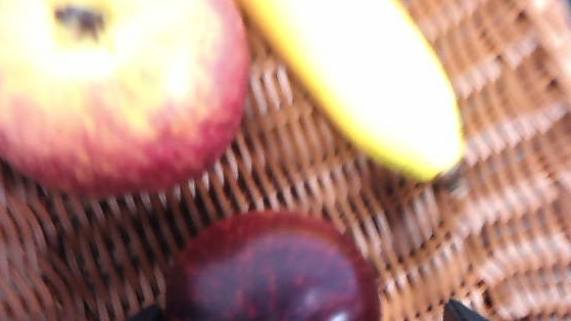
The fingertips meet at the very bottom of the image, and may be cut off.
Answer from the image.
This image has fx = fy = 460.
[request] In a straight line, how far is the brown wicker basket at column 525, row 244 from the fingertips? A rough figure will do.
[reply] 3 inches in a straight line.
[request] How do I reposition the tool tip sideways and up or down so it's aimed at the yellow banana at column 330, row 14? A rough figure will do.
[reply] It needs 0 inches to the right and 3 inches up.
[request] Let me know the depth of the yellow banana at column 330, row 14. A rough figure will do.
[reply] Maybe 5 inches.
